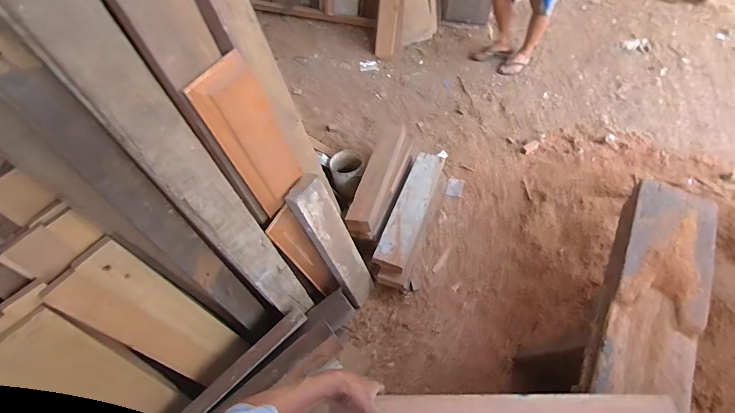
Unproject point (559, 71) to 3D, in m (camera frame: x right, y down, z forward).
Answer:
(1.289, -0.905, 2.419)

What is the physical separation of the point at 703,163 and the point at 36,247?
2.802 m

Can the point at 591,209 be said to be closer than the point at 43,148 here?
No

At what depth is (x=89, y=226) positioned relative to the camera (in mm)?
913

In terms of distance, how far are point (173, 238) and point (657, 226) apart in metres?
1.279

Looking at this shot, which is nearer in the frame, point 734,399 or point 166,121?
point 166,121

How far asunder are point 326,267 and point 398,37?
6.418 ft

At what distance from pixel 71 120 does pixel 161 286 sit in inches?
19.84

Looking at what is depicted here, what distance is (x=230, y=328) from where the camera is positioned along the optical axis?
124.1 centimetres

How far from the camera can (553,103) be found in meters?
2.290

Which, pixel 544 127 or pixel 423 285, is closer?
pixel 423 285

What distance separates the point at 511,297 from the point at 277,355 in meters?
0.952

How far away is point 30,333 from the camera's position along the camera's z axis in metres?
0.837

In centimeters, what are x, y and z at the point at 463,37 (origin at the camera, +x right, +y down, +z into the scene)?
(70.4, -123.8, 263.9)

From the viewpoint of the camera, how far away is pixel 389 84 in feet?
8.321

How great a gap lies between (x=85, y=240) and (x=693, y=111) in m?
2.979

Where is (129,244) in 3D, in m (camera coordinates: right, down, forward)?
(-0.632, 0.102, 0.955)

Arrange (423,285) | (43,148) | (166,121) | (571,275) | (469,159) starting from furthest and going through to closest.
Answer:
(469,159) → (423,285) → (571,275) → (43,148) → (166,121)

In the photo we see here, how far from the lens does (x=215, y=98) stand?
2.836ft

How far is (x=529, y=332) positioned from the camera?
4.478ft

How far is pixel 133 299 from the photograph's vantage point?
3.277 feet

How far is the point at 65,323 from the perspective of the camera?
0.889 metres

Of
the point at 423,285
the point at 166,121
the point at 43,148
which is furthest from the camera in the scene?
the point at 423,285
